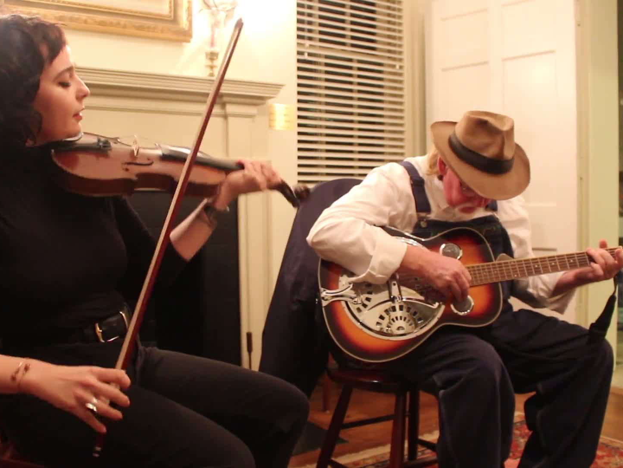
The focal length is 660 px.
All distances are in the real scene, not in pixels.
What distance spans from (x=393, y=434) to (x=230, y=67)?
5.90 ft

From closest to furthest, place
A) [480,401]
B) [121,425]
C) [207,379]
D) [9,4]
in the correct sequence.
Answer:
[121,425]
[207,379]
[480,401]
[9,4]

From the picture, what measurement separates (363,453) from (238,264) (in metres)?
0.97

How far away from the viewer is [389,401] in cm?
287

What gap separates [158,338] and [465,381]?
177cm

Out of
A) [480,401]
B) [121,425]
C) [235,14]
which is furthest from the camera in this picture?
[235,14]

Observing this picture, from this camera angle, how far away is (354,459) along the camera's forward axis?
217 centimetres

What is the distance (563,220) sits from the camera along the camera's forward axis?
2913 millimetres

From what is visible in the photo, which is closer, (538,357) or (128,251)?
(128,251)

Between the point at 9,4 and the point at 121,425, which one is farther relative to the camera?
the point at 9,4

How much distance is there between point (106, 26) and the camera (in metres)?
2.53

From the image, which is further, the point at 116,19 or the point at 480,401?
the point at 116,19

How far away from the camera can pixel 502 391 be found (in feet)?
4.87

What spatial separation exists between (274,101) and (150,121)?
2.11 feet

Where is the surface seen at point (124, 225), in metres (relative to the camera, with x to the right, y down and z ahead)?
(-0.37, -0.02, 1.28)

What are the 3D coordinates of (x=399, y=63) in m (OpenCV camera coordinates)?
(0.48, -0.93, 3.61)

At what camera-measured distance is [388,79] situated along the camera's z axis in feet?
11.8

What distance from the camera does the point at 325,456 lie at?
1804 mm

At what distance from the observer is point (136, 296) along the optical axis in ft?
4.31

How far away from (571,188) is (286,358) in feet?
5.57

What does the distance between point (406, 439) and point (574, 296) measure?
41.7 inches

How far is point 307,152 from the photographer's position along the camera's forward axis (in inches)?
126

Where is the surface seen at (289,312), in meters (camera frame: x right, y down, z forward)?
(-0.06, 0.21, 1.79)
